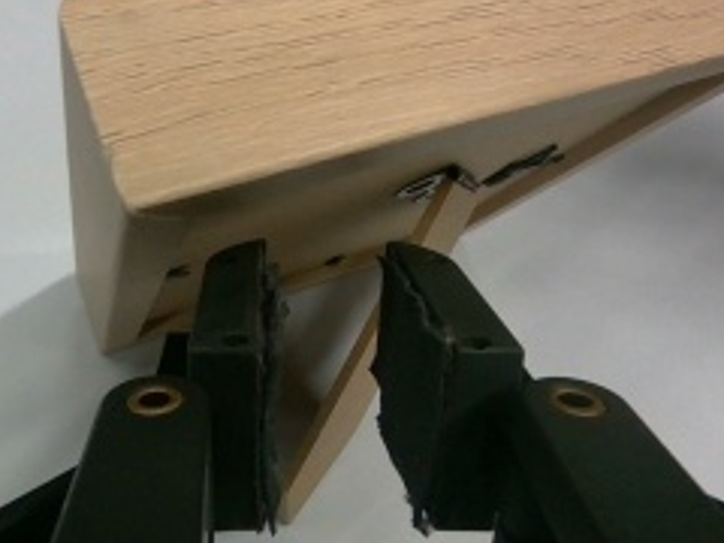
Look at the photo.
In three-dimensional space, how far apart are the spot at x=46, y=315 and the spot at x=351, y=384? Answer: 9.9 centimeters.
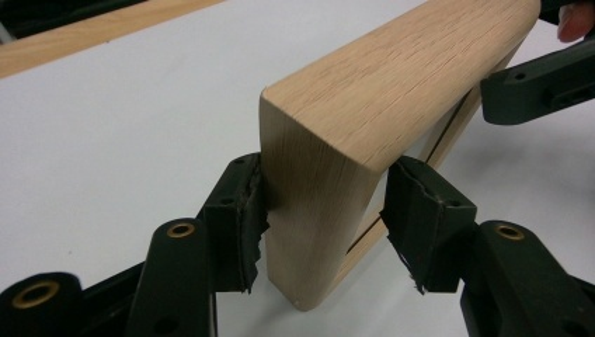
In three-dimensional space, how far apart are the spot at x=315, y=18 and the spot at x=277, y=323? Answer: 31.3 centimeters.
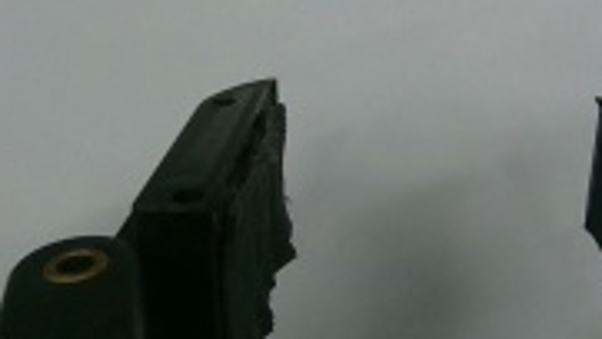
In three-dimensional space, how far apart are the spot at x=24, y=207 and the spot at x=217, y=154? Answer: 8.5 centimeters.
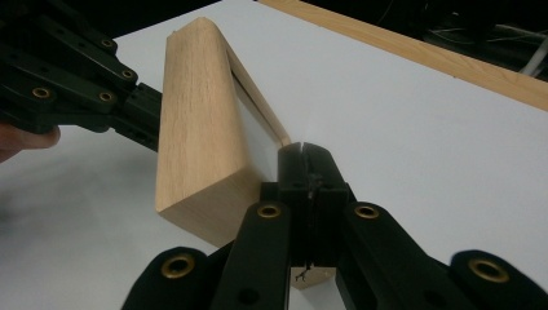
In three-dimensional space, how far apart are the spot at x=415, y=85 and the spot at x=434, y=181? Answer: 13.3 centimeters.
